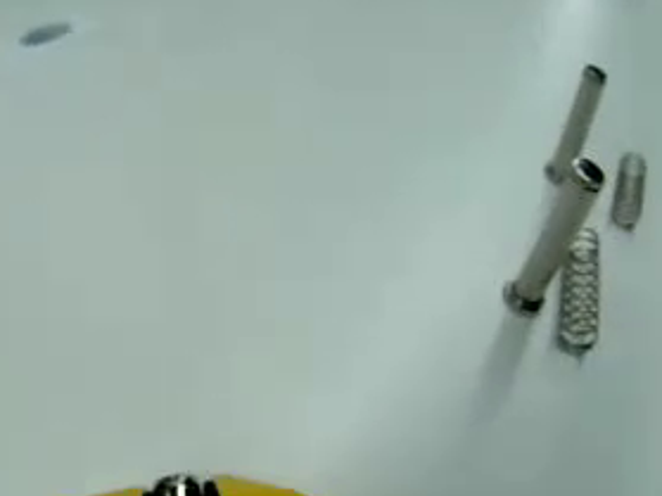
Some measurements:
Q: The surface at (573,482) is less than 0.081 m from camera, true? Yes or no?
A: No.
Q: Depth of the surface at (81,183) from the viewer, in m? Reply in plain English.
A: Measured from the camera, the surface at (81,183) is 0.192 m away.
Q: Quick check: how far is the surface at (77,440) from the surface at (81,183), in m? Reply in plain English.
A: A string stretched from the surface at (77,440) to the surface at (81,183) would measure 0.115 m.
